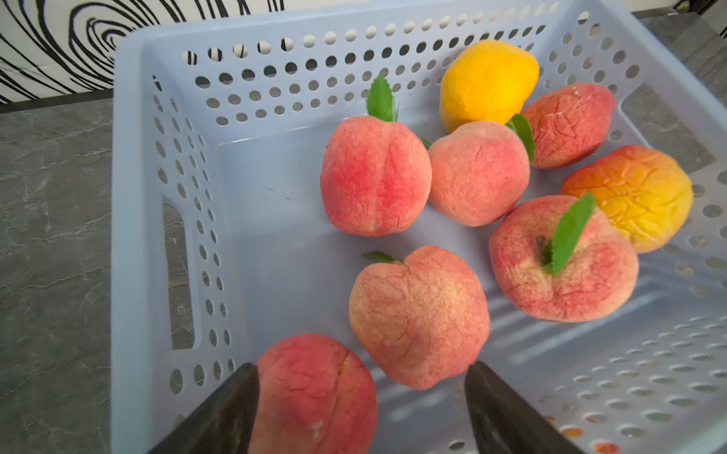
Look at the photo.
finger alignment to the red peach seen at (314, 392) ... 2 cm left, then 2 cm down
